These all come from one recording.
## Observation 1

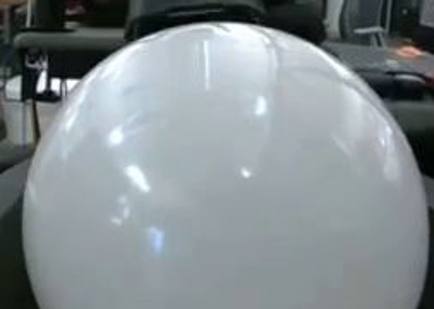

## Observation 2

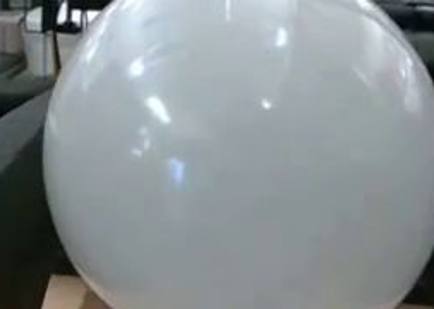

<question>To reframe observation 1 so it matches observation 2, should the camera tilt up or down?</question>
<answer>Down.</answer>
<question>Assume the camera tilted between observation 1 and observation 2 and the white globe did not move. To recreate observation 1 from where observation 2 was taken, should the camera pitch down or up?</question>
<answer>Up.</answer>
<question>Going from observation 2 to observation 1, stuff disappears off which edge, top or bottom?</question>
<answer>Bottom.</answer>
